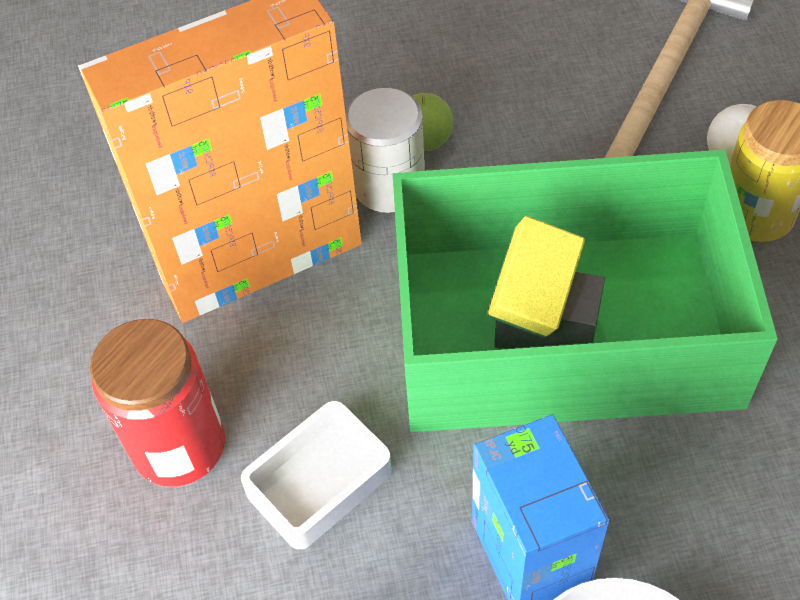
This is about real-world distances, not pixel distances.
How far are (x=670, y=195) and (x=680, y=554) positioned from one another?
332 millimetres

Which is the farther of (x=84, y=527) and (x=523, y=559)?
(x=84, y=527)

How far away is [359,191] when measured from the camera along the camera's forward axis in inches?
45.12

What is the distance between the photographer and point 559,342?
1026 mm

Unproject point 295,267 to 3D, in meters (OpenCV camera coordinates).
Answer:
(-0.102, -0.032, 1.114)

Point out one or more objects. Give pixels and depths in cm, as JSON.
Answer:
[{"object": "box", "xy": [536, 511], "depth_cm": 81.4}, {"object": "sponge", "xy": [535, 277], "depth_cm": 97.5}]

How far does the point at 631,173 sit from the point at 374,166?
9.51 inches

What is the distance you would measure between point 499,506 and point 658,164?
37.2 cm

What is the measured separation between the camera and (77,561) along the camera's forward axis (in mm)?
969

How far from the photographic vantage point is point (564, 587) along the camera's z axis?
899mm

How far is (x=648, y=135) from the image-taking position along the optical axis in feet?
3.93

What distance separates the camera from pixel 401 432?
102.1 cm

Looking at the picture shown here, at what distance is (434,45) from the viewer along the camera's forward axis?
1.29 metres

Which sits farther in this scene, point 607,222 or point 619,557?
point 607,222

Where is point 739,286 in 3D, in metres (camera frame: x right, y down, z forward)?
(0.293, -0.012, 0.987)

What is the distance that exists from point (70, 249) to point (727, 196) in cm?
63.8

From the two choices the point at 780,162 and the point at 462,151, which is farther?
the point at 462,151

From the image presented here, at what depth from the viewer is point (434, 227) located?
1090 mm
